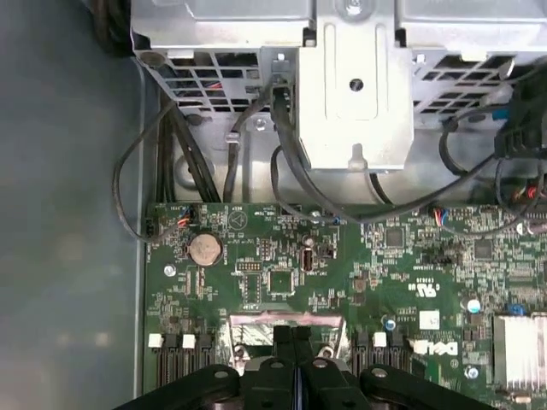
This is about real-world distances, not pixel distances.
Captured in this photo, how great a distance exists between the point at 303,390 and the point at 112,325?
0.122m

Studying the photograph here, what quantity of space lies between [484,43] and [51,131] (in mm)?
184

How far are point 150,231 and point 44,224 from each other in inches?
3.51

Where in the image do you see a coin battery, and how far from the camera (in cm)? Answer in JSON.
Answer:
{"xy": [206, 248], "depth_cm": 21.5}

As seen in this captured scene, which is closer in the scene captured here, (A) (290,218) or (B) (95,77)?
(B) (95,77)

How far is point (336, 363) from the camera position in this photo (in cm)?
11.4

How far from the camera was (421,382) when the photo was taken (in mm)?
102

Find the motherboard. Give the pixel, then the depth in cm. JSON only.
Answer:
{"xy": [282, 257], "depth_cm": 22.1}

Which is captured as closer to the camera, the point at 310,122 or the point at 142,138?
the point at 310,122

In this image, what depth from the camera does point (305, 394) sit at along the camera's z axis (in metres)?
0.106

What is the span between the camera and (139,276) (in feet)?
0.709

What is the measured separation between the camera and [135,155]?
0.679ft

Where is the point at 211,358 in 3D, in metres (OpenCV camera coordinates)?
(-0.037, 0.093, 0.211)

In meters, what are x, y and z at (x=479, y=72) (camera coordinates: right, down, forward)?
(0.104, -0.068, 0.168)

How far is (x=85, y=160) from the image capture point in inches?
6.12

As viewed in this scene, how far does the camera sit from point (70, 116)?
0.142 meters

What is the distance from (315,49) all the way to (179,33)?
59mm

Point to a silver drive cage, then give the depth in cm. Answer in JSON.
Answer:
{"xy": [355, 85], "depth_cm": 14.5}

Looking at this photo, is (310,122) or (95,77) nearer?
(310,122)

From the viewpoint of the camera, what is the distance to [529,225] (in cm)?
22.0
